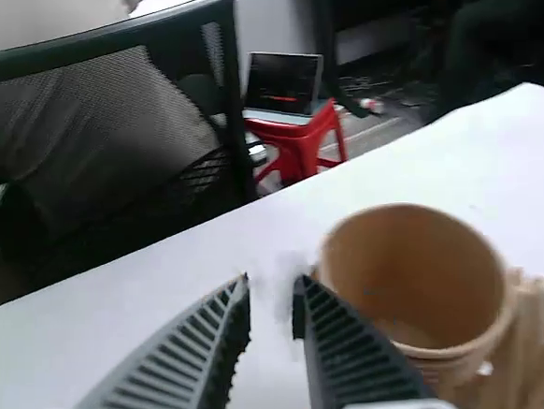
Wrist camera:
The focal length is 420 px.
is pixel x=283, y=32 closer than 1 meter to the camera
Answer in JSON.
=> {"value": false}
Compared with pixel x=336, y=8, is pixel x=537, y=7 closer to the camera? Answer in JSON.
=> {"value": true}
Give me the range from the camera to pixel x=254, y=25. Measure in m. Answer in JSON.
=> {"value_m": 2.10}
